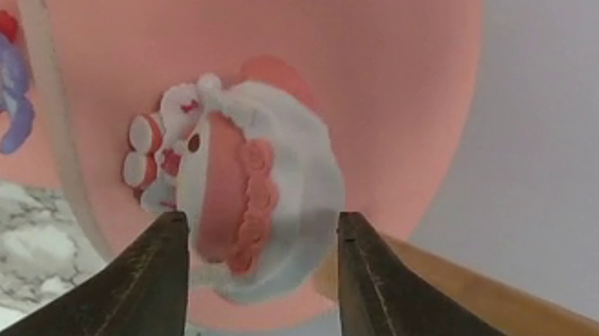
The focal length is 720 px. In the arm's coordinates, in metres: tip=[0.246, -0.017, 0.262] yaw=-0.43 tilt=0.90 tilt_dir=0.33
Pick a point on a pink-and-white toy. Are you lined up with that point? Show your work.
Pink-and-white toy: pixel (236, 156)
Going straight down, the gripper lands at: (228, 206)
Gap right in the image ≈ 0.004 m
Gap up in the image ≈ 0.010 m
Image right, in the arm's axes = (cos(yaw), sin(yaw)) = (cos(-0.43), sin(-0.43)) = (0.909, -0.417)
Image up, in the arm's axes = (-sin(yaw), cos(yaw)) = (0.417, 0.909)
Move = gap right · image right + gap up · image up = 0.004 · (0.909, -0.417) + 0.010 · (0.417, 0.909) = (0.008, 0.007) m
New position = tip + move = (0.246, -0.017) + (0.008, 0.007) = (0.254, -0.010) m
Distance to move = √(0.008² + 0.007²) = 0.011 m
Lined up (within 0.02 m)? 0.011 < 0.02, so yes
